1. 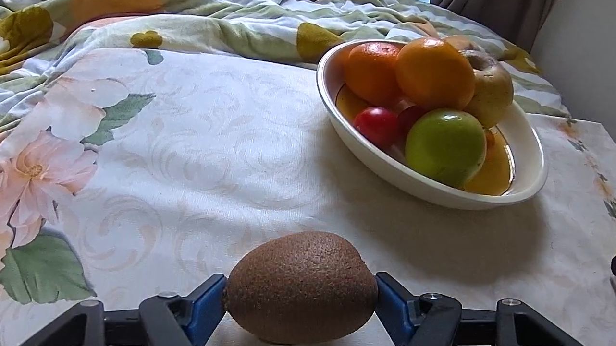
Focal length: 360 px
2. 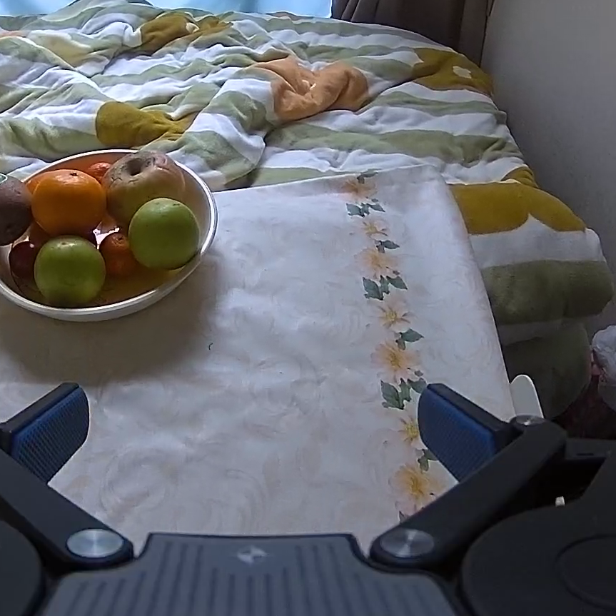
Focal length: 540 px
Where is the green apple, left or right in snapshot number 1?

Right.

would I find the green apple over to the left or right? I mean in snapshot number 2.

Left.

